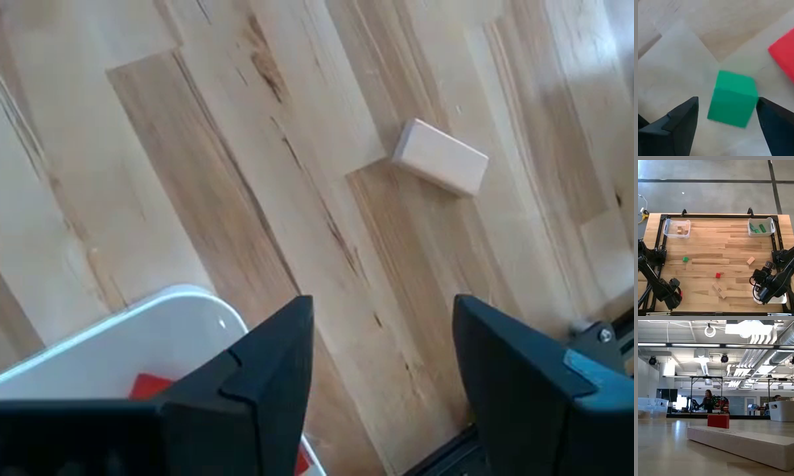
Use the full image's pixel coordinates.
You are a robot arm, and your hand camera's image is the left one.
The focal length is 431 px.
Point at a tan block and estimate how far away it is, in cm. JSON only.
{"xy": [441, 157], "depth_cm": 28.0}
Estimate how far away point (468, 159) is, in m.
0.287
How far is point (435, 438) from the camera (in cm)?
30.7
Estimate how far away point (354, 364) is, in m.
0.283
